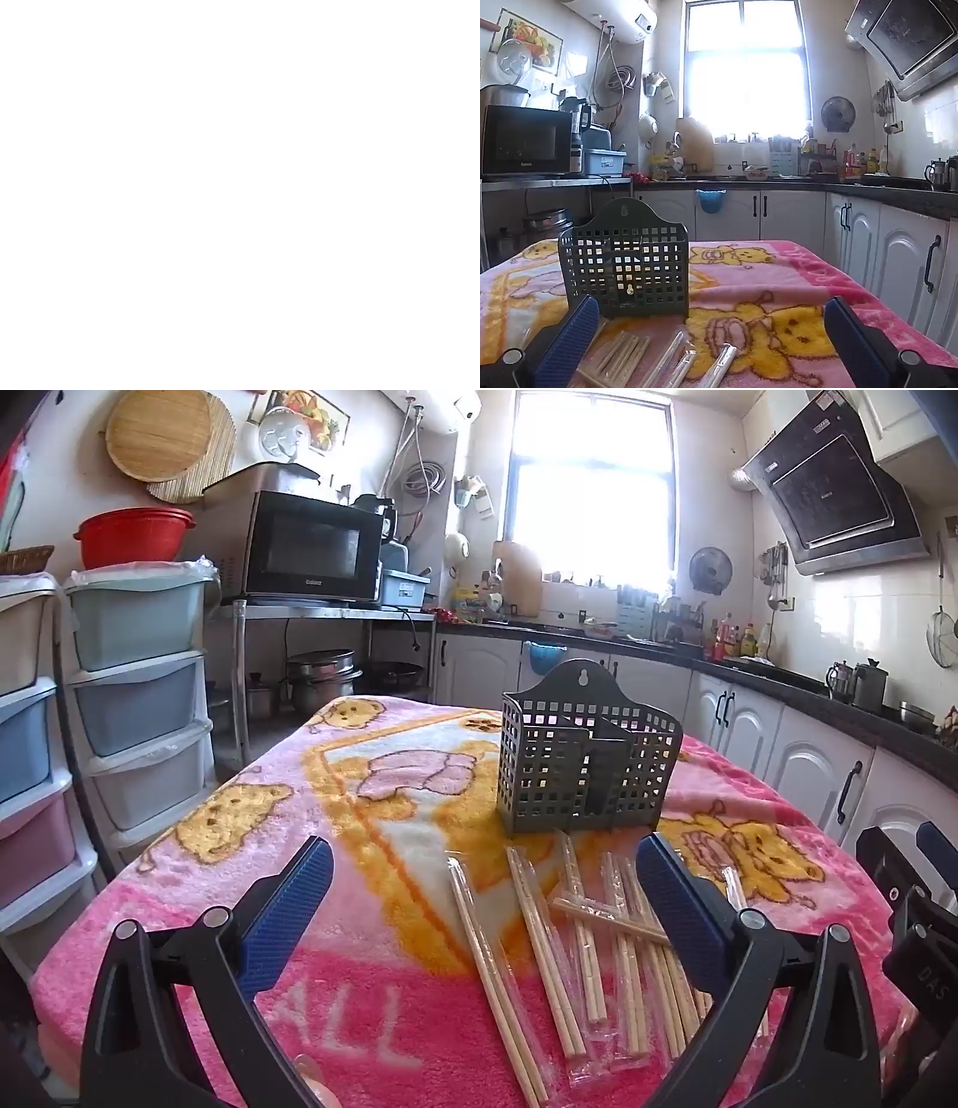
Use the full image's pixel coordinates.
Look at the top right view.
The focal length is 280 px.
- Give the depth of the holder seen at (625, 268) relative to the camera. (Unit: meters) Roughly is fine.
- 0.34 meters.
- Give the depth of point (811, 139) relative to the camera. (Unit: meters) Roughly is fine.
- 2.06 meters.
- Give the depth of point (640, 159) relative to the camera. (Unit: meters) Roughly is fine.
- 2.14 meters.
- Give the depth of point (919, 288) relative to the camera. (Unit: meters) Roughly is fine.
- 0.50 meters.
- Give the depth of point (865, 301) relative to the camera. (Unit: meters) Roughly is fine.
- 0.37 meters.
- Give the depth of point (728, 303) relative to the camera. (Unit: meters) Roughly is fine.
- 0.39 meters.
- In this picture, how far from the camera is point (907, 185) (meters)? Roughly is fine.
- 1.06 meters.
